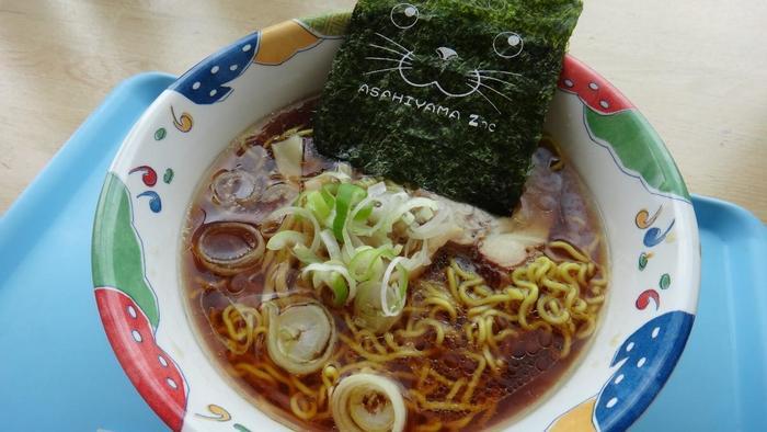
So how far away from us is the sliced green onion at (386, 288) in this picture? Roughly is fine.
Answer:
29 cm.
